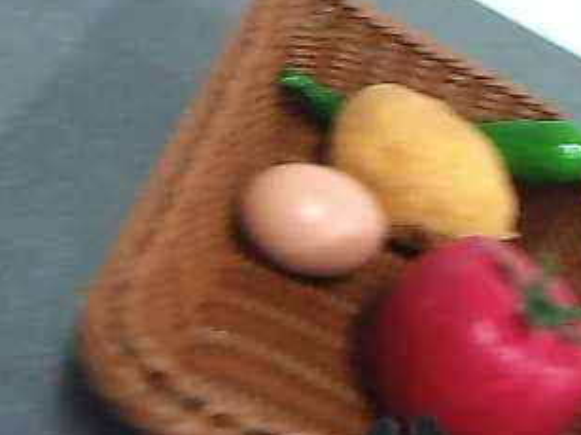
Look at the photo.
Which is nearer to us in this shot, the brown egg or the tomato? Answer in a sentence. The brown egg and the tomato differ in depth, and the closer of them is the tomato.
Which one is more distant from the lens: the basket or the yellow rounded fruit? Answer in a sentence. Measured from the camera, the farther of the basket and the yellow rounded fruit is the yellow rounded fruit.
How wide should I open the fingers to get around the brown egg? Answer in a sentence. Side to side, the width of the brown egg is about 2.3 inches.
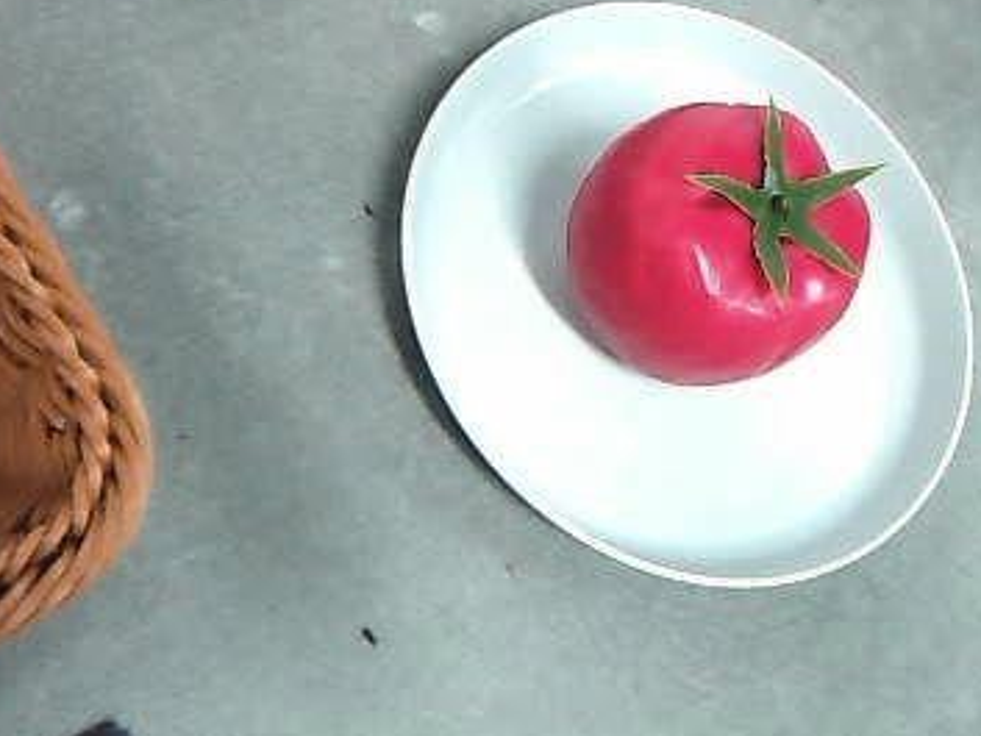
How wide should I open the fingers to get around the tomato? Answer in a sentence. Side to side, the width of the tomato is about 3.2 inches.
